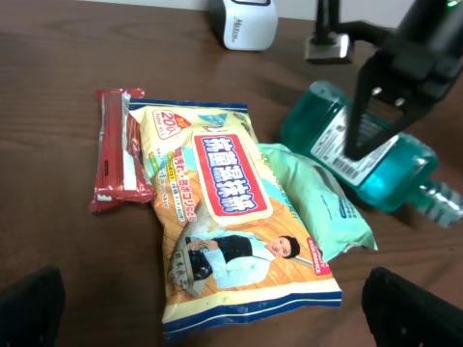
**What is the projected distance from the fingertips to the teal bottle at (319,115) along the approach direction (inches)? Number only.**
8.9

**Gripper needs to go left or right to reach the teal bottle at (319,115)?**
right

